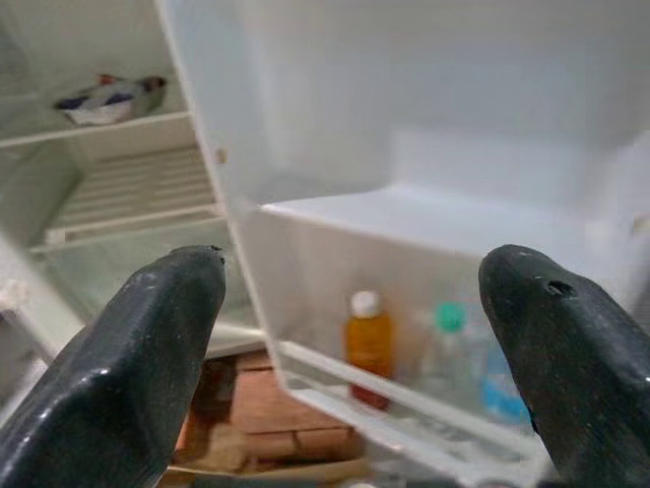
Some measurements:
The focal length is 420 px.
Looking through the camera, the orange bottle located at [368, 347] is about 53.3 centimetres away.
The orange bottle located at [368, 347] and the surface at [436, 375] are 9.0 centimetres apart.
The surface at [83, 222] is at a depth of 71.1 centimetres.
